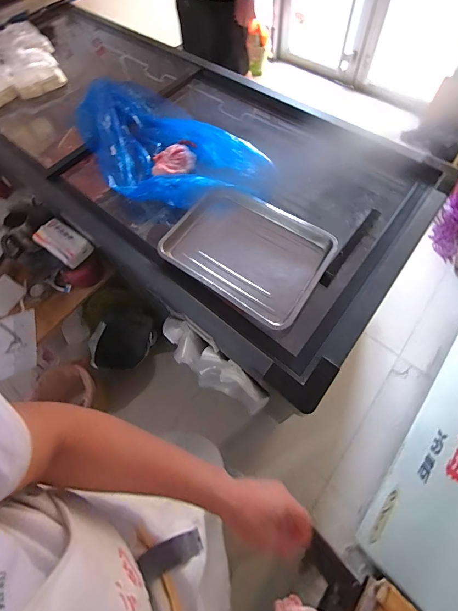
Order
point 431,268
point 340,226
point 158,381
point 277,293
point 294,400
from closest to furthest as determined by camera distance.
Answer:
point 294,400 < point 277,293 < point 340,226 < point 158,381 < point 431,268

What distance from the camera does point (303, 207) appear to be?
37.29 inches

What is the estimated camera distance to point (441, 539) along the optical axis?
93.9 cm

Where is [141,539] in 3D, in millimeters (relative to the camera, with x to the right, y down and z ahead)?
(-114, 301, 507)

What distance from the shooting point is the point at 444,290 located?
6.013 ft

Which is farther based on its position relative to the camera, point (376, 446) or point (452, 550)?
point (376, 446)

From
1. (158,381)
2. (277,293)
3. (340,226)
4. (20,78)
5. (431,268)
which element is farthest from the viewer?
(431,268)

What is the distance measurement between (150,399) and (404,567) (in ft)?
3.445

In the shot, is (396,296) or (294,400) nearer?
(294,400)

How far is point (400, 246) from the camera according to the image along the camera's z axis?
2.701 feet

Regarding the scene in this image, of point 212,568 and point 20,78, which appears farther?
point 20,78

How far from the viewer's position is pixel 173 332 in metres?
1.038

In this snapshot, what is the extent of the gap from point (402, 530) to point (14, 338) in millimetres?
1395

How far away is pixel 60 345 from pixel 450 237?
2.177m

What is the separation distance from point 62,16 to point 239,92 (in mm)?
1259

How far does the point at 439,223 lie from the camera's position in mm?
1896

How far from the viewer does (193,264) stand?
2.761 ft

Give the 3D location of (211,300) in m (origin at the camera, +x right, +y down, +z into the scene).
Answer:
(-0.043, -0.024, 0.874)

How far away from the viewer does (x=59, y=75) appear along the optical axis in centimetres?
114.3

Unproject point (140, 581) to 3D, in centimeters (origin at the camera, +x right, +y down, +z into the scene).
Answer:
(-9.7, 29.5, 43.0)

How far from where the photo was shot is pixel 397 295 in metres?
1.738

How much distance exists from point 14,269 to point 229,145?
3.150 feet

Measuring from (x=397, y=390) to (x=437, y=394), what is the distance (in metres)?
0.198
